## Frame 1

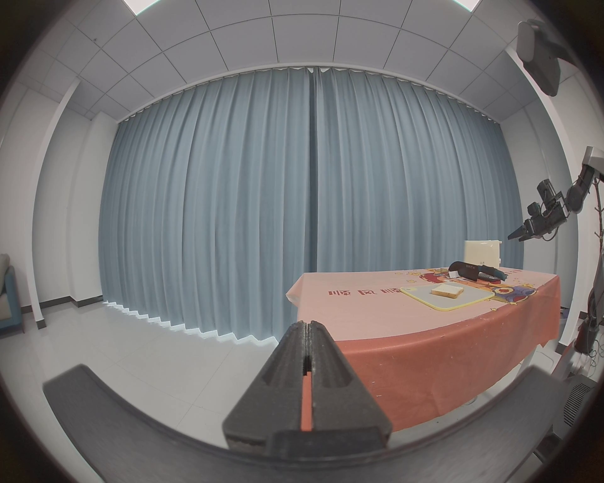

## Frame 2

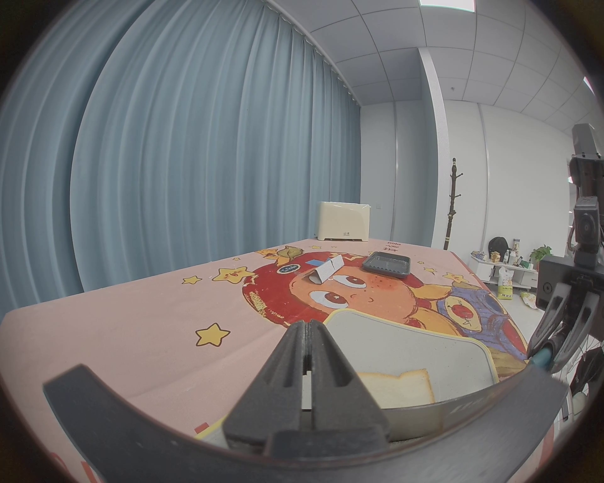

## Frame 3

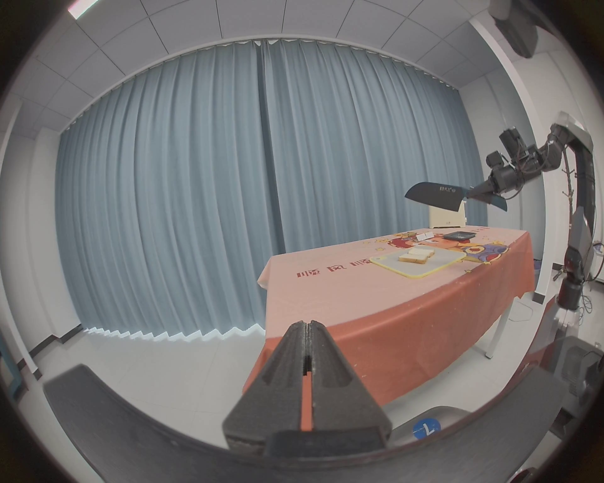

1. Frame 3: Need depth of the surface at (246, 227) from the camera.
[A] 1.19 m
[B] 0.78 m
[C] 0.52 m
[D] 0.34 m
[A]
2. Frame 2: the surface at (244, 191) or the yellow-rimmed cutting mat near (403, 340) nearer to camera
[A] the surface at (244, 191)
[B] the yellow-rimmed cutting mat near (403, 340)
[B]
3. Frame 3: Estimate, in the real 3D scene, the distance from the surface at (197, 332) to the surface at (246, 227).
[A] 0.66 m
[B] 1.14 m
[B]
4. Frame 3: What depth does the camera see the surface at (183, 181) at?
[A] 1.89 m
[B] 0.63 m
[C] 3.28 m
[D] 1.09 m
[D]
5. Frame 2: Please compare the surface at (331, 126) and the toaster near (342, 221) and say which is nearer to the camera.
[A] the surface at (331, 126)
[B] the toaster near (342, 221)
[B]
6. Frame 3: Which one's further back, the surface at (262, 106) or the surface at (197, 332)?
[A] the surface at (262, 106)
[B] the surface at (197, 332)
[B]
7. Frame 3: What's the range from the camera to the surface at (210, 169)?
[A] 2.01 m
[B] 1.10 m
[B]
